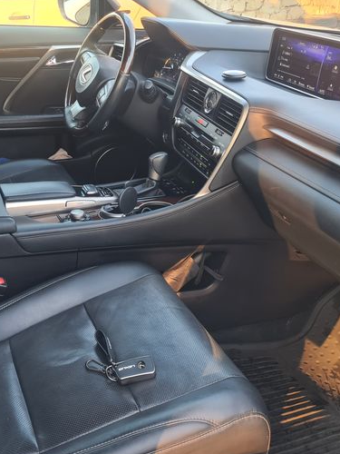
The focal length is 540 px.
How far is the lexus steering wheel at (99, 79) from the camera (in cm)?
156.5
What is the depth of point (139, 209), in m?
1.270
